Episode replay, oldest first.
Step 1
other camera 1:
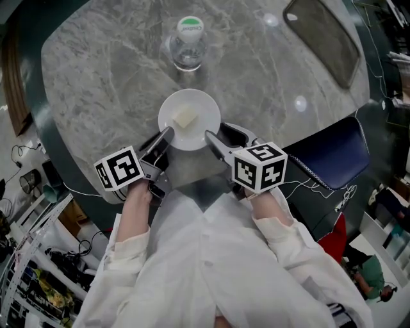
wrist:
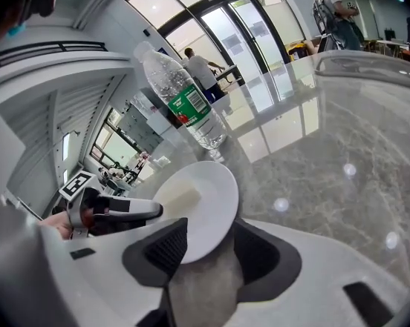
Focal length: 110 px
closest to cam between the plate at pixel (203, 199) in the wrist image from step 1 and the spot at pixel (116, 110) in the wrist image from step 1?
the plate at pixel (203, 199) in the wrist image from step 1
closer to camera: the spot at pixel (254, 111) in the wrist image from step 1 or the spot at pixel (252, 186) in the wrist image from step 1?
the spot at pixel (252, 186) in the wrist image from step 1
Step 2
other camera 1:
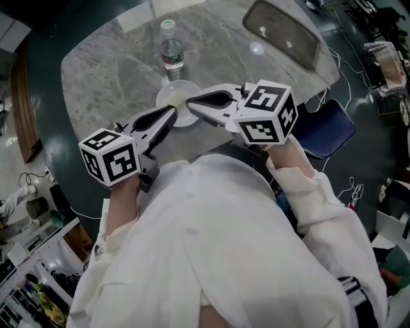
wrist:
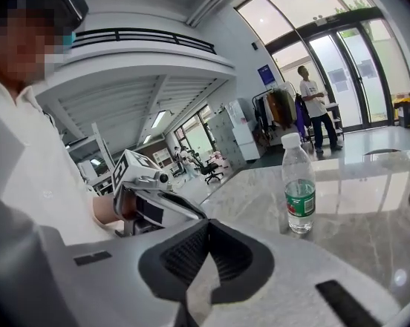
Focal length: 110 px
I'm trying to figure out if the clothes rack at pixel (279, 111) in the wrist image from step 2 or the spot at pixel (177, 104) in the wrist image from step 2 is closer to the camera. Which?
the clothes rack at pixel (279, 111) in the wrist image from step 2
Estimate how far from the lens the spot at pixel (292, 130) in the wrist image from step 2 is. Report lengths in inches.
84 inches
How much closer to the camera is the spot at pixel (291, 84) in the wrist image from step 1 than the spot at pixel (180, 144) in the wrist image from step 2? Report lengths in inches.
183 inches
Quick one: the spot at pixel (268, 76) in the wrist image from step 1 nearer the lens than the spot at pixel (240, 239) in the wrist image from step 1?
no
